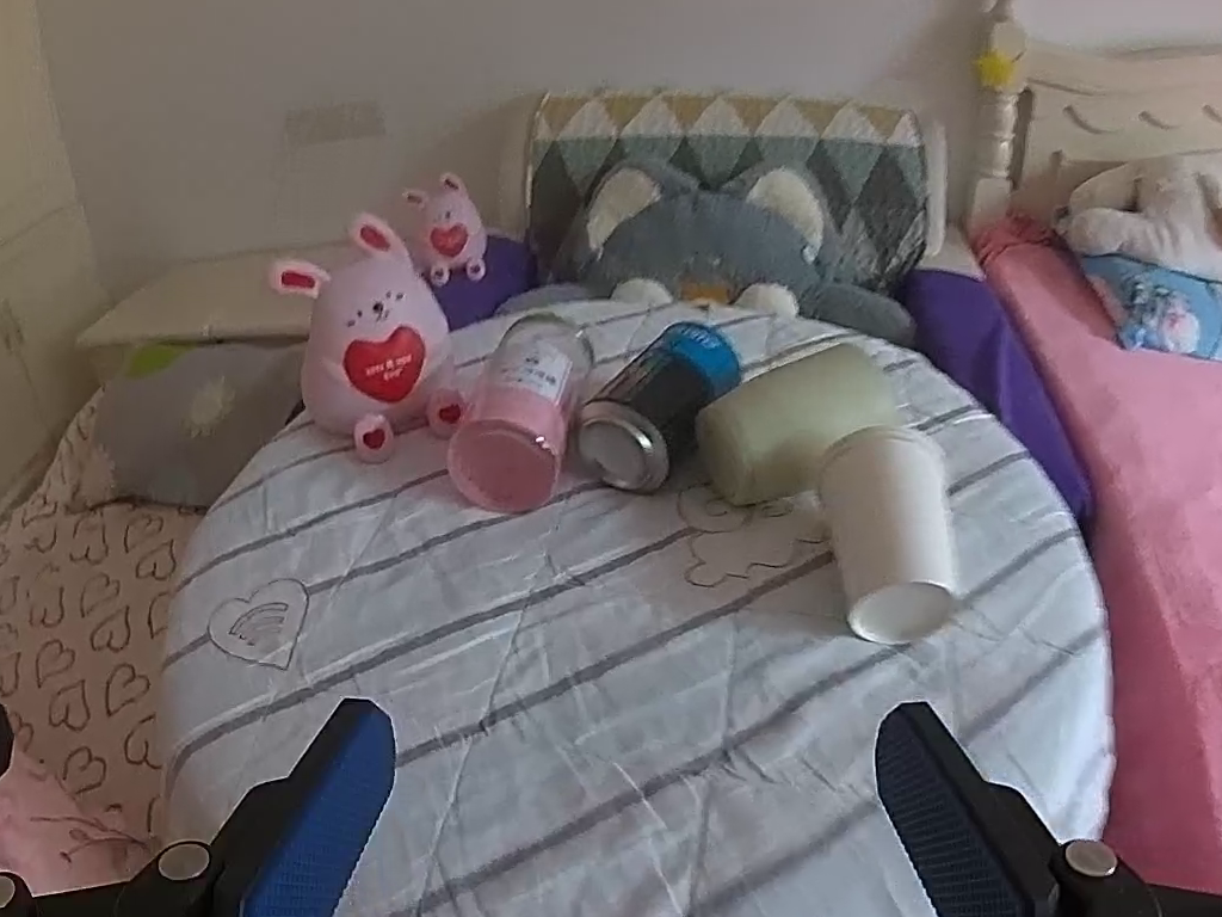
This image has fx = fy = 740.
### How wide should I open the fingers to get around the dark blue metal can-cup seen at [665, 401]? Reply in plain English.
6.1 centimetres

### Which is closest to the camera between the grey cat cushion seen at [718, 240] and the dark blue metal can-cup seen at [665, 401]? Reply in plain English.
The dark blue metal can-cup is closer.

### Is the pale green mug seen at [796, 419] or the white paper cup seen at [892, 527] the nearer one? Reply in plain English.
The white paper cup is closest.

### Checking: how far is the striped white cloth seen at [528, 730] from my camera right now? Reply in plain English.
31.9 centimetres or so.

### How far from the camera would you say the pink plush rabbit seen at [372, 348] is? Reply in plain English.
The camera is 45.7 centimetres from the pink plush rabbit seen at [372, 348].

